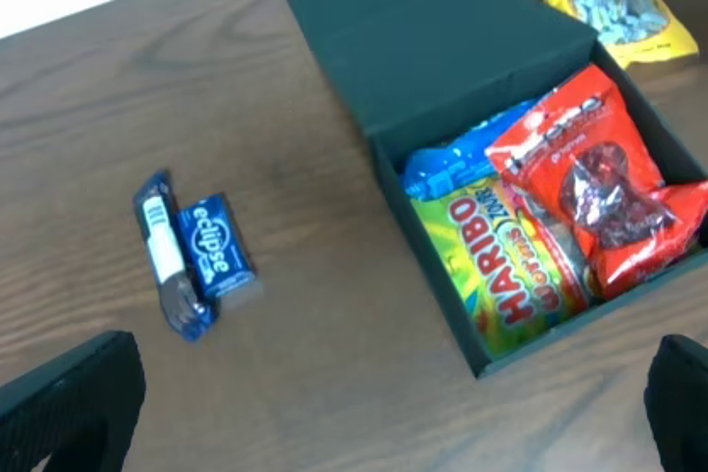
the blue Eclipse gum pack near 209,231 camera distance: 44.4 cm
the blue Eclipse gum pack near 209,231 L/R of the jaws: Left
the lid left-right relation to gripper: Right
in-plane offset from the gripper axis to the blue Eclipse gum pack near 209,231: 14.5 cm to the left, then 17.0 cm down
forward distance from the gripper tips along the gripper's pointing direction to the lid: 44.6 cm
